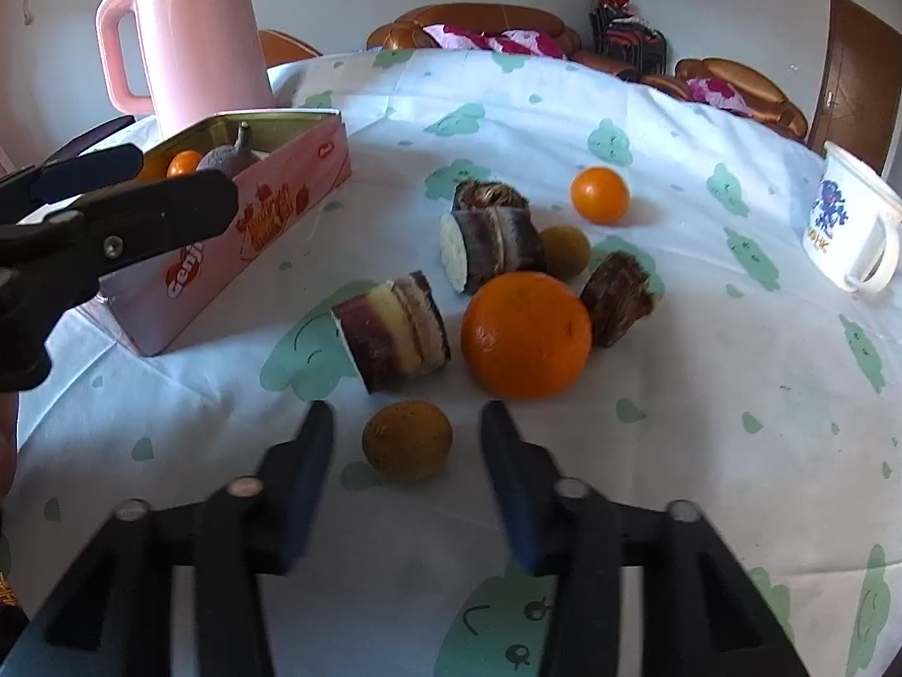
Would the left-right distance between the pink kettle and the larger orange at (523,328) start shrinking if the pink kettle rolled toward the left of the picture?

no

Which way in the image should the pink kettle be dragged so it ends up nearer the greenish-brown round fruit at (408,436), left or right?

right

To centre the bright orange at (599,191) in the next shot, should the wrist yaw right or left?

right

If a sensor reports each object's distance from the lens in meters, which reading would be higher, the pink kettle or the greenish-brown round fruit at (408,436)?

the pink kettle

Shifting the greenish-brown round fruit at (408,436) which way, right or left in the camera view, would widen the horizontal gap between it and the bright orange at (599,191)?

left

